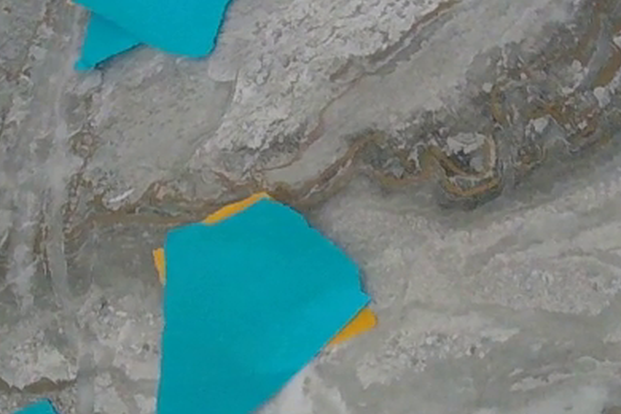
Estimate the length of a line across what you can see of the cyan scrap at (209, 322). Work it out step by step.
True span ~ 5.3 cm
Edges: (165, 275), (275, 393)
Span in the image = sqrt((275 - 165)**2 + (393 - 275)**2) = 161 px
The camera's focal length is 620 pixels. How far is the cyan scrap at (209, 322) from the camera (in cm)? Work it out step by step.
Depth = focal length * true span / span in the image = 620 * 5.3 / 161 = 20.4 cm
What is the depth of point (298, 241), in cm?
19.5
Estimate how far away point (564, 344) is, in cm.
17.3
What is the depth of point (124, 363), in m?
0.20
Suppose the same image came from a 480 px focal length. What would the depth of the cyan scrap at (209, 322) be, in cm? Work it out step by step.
Depth = focal length * true span / span in the image = 480 * 5.3 / 161 = 15.8 cm
